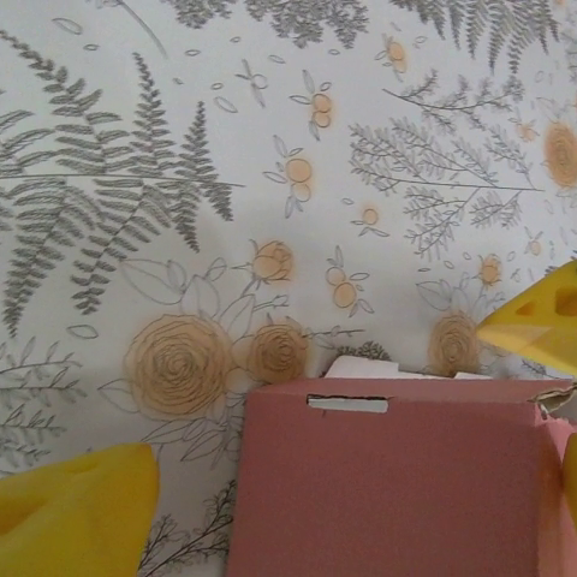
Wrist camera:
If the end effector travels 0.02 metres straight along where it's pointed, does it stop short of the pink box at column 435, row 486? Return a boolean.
False

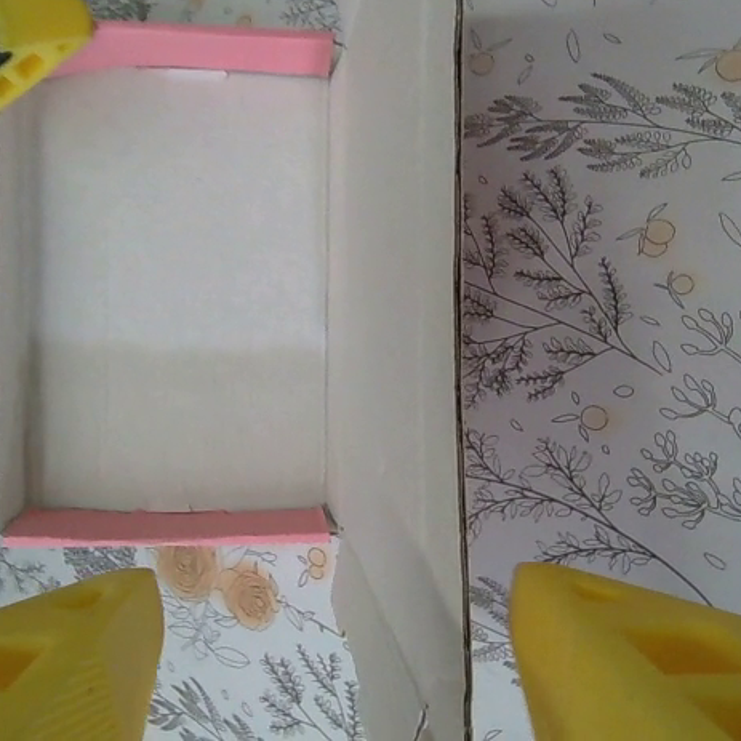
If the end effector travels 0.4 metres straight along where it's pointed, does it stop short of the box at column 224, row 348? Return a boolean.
False

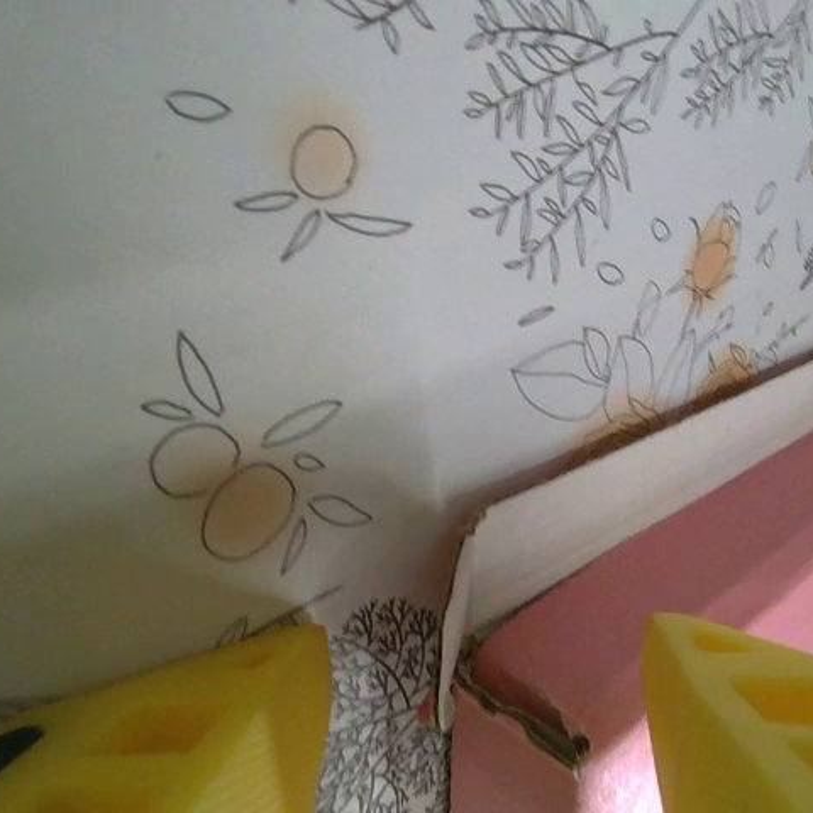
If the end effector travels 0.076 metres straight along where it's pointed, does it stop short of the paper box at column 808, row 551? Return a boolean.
False

